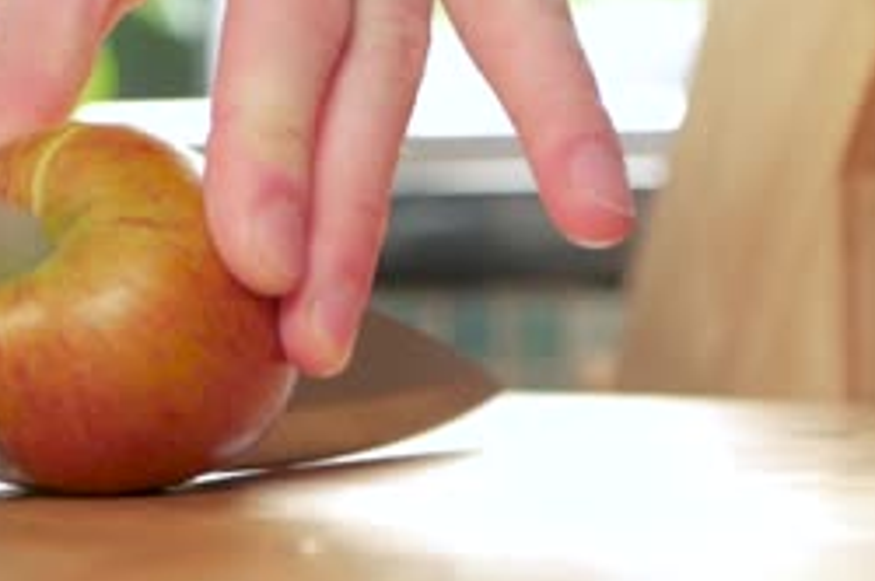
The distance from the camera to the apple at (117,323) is 83 centimetres.
